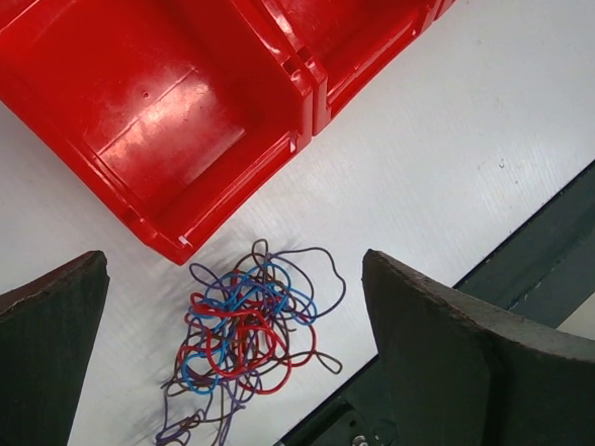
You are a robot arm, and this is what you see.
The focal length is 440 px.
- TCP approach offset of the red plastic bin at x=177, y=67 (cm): 16.9
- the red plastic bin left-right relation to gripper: left
